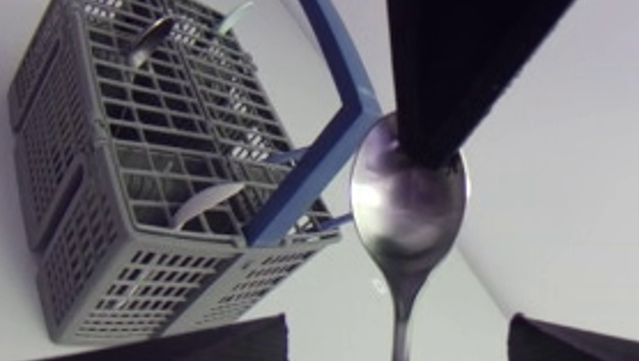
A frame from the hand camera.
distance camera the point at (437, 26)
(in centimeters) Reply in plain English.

It's roughly 9.6 centimetres from the lens.

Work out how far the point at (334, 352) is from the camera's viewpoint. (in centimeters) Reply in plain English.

The depth is 42.8 centimetres.

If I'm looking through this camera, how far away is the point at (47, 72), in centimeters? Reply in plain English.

Maybe 30.4 centimetres.

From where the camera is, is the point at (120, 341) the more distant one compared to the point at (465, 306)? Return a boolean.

False

